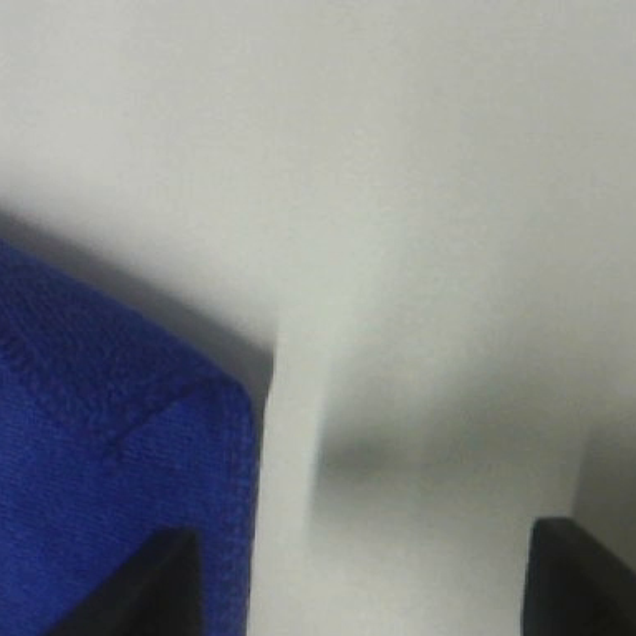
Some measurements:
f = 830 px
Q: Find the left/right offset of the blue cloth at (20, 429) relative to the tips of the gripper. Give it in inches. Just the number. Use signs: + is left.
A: +2.7
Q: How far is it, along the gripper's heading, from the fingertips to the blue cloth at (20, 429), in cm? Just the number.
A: 5.7
